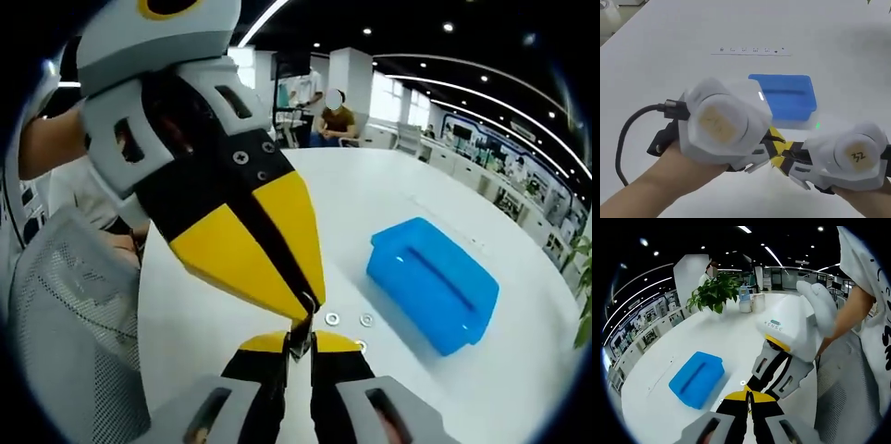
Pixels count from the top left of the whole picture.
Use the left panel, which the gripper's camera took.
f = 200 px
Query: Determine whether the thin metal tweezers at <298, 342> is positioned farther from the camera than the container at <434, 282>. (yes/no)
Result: no
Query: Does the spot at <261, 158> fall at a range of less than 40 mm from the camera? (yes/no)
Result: no
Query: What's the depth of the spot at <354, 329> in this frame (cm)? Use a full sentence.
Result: The spot at <354, 329> sits 17.5 cm from the camera.
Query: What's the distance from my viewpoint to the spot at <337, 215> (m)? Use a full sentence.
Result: The spot at <337, 215> sits 0.342 m from the camera.
